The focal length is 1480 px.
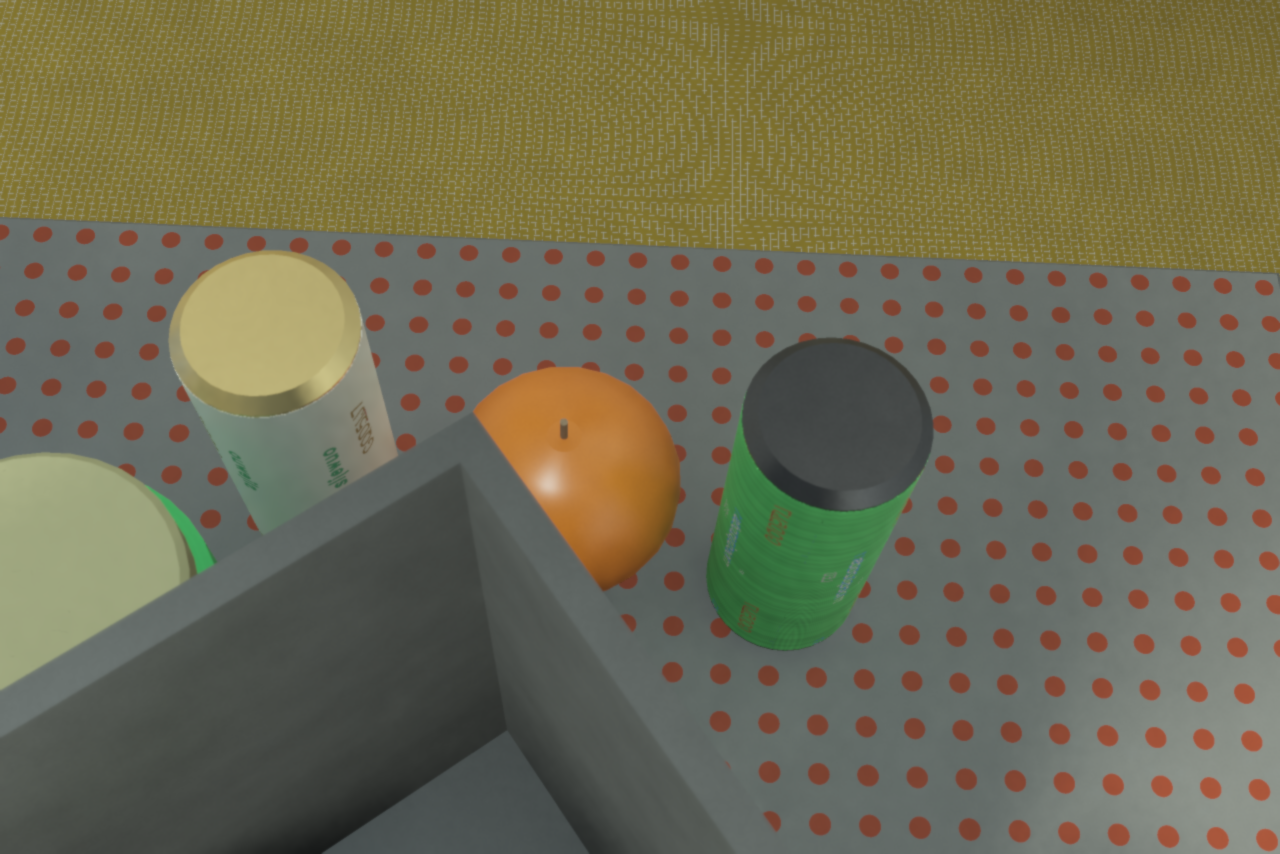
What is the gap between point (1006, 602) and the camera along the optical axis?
523mm

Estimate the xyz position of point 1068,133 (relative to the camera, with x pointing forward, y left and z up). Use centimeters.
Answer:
(174.7, -50.7, 34.8)

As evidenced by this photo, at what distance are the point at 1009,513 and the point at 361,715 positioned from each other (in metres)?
0.260

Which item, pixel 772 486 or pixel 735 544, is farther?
pixel 735 544

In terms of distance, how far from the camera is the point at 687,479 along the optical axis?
539 millimetres

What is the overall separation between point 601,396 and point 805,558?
9.1 cm

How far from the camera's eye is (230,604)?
28.5 centimetres

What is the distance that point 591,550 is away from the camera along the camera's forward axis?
18.37 inches

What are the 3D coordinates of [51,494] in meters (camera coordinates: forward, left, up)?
(0.374, 0.149, -0.017)

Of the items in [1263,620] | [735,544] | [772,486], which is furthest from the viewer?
[1263,620]

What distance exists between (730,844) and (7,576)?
0.202 metres

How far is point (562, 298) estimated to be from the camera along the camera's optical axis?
1.871 ft

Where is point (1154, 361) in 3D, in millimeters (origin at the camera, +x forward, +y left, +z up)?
(568, -198, 25)

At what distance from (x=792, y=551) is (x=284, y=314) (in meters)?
0.159

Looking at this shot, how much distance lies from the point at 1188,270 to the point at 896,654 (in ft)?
0.672

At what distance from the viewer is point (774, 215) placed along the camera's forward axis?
1681 mm

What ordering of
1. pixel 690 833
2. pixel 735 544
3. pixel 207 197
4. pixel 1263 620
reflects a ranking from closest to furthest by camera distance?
pixel 690 833
pixel 735 544
pixel 1263 620
pixel 207 197

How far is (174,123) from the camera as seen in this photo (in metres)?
1.705

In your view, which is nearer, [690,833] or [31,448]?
[690,833]

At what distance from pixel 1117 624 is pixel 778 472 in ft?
0.624

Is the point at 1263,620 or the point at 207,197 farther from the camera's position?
the point at 207,197

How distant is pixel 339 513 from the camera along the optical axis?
0.292 meters

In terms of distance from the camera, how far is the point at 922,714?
1.654ft
